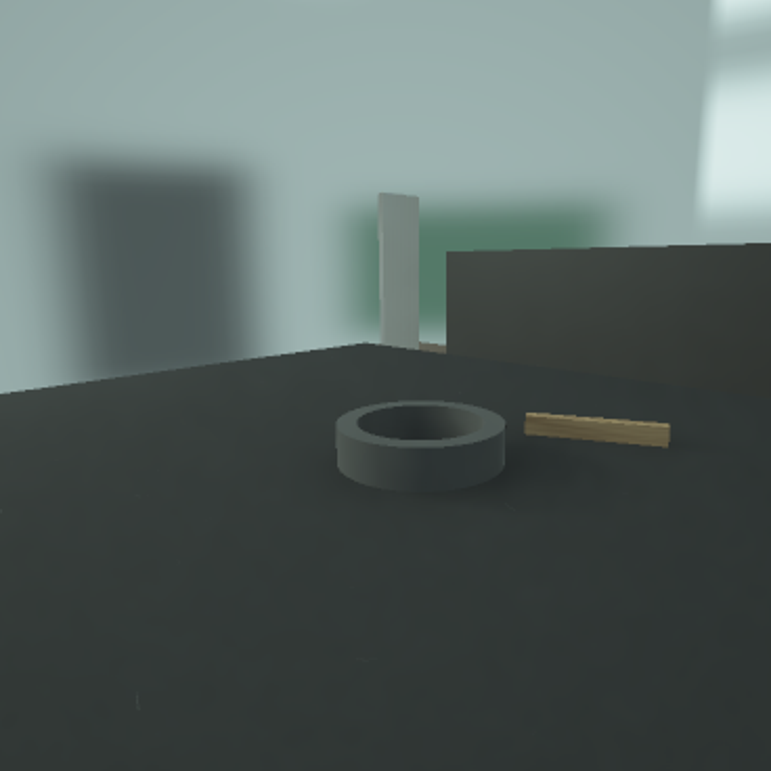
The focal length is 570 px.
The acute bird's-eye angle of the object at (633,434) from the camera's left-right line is 22 degrees.
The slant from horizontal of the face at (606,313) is 90 degrees.
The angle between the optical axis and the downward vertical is 78 degrees.
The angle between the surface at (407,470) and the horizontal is 90 degrees.
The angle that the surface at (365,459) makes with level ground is 90 degrees.
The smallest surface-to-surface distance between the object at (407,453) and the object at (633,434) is 3.8 centimeters.
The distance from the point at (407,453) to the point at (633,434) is 16.5 centimeters.
